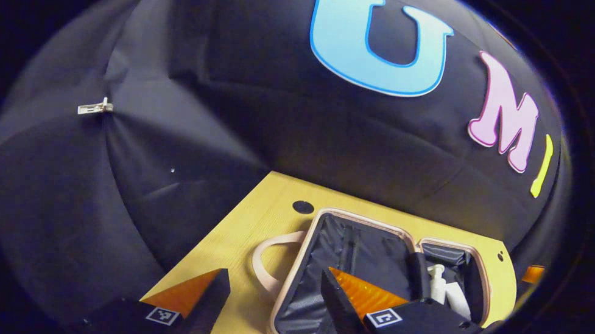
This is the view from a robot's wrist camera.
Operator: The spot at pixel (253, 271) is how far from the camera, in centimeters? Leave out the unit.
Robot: 27.7
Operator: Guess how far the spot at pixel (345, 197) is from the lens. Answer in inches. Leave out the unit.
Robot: 21.8
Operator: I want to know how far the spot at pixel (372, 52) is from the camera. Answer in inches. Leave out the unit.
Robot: 11.7
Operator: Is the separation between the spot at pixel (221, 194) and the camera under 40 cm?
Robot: No.
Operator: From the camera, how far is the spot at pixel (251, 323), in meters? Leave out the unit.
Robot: 0.182
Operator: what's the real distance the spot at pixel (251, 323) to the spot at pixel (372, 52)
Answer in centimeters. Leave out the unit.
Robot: 55.5
